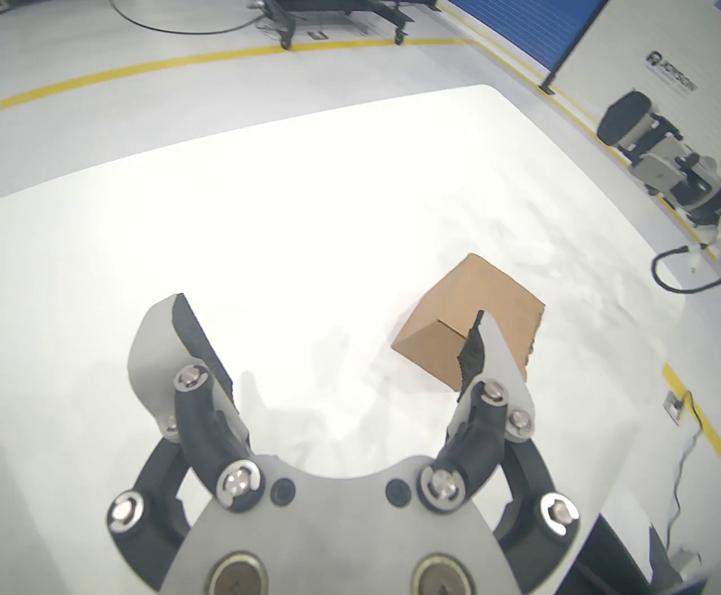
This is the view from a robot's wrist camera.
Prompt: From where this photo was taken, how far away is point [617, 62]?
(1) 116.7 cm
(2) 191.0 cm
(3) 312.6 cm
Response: 2

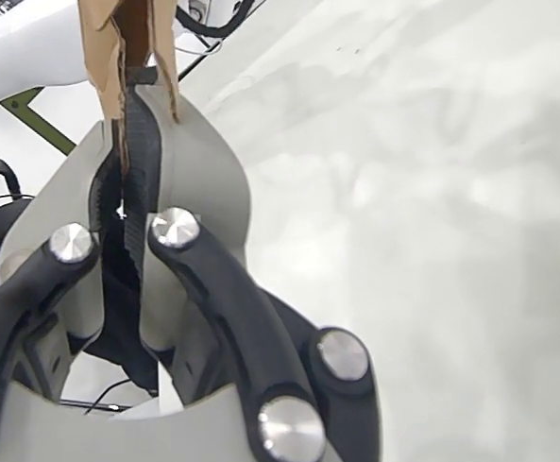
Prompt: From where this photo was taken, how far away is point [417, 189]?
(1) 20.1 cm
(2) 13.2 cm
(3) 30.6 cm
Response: 3

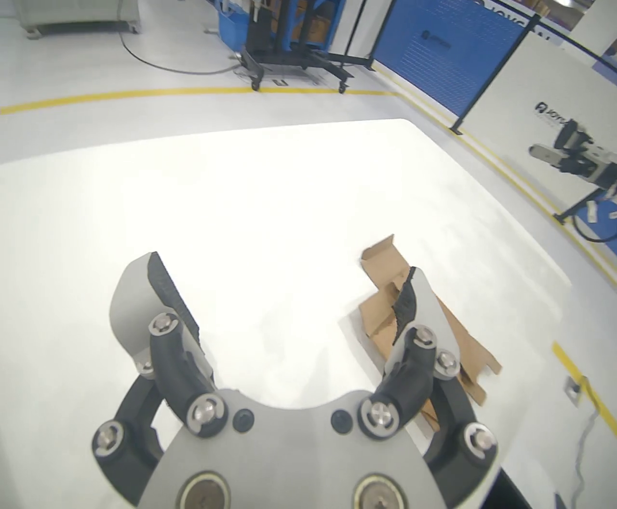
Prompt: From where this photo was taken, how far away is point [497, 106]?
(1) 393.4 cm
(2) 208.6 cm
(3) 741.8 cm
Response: 2

